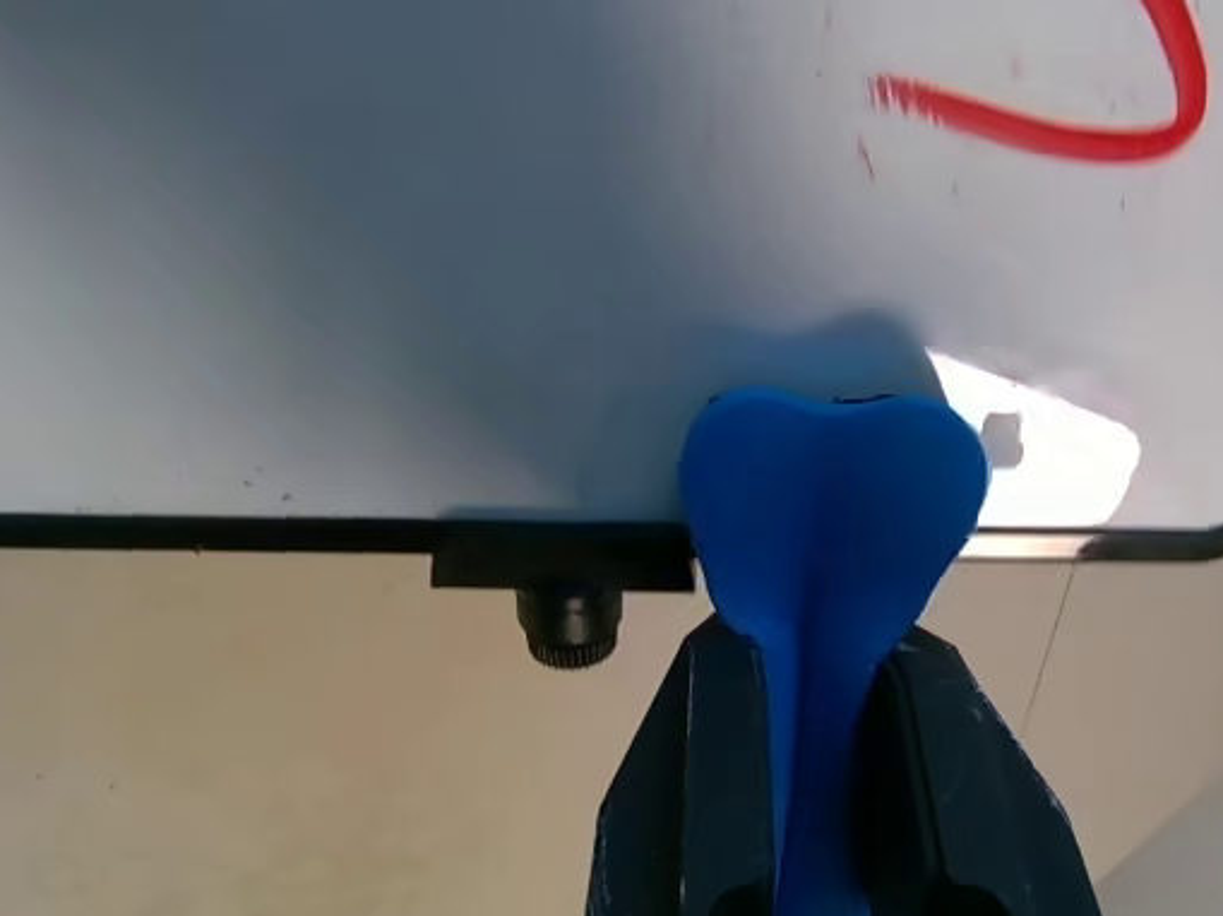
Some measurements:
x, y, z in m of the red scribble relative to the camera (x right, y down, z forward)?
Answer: (0.039, -0.050, 0.109)
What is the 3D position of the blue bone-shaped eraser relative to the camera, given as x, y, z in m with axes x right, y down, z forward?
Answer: (0.011, -0.007, 0.107)
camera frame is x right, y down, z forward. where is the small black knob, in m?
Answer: (-0.023, 0.006, 0.133)
